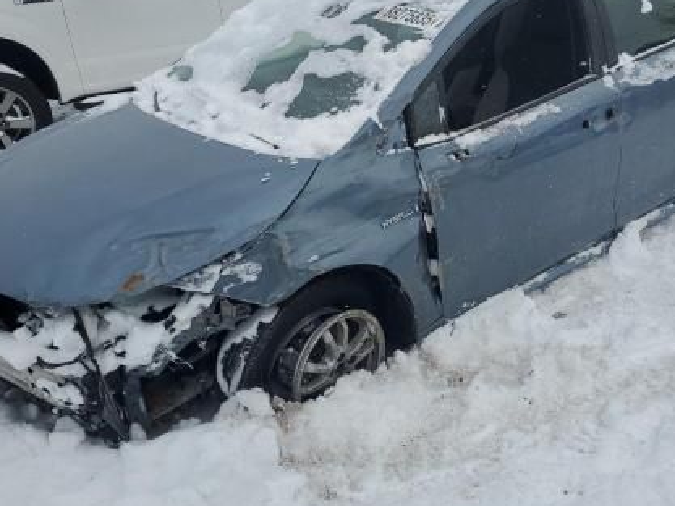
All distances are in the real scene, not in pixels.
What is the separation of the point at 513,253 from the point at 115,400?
1717 millimetres

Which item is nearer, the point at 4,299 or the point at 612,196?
the point at 4,299

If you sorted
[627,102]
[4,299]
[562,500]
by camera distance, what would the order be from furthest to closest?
[627,102]
[4,299]
[562,500]

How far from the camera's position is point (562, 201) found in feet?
10.9

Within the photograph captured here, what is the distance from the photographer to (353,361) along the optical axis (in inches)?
118

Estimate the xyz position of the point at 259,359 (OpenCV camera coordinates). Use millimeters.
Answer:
(-274, 378, 2697)

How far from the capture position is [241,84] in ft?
11.1

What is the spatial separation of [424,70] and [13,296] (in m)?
1.68

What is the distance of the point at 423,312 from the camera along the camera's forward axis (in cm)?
303

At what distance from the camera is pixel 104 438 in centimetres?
272

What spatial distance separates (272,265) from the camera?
2.59 meters

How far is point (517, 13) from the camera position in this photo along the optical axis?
318 cm

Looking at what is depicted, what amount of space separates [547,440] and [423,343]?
2.31 ft

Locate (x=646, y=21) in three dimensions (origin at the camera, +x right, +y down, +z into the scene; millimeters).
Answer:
(1542, -1155, 3670)

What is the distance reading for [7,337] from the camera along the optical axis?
8.79 ft

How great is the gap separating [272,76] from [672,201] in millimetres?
2240

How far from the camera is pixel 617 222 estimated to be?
3.69 m

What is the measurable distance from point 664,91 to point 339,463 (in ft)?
7.90

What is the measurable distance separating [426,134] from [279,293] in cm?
87

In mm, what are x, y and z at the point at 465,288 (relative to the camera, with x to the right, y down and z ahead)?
(535, 149, 3129)

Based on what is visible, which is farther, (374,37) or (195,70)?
(195,70)

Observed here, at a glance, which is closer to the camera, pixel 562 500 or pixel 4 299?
pixel 562 500

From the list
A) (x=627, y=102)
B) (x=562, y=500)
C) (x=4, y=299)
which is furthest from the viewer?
(x=627, y=102)
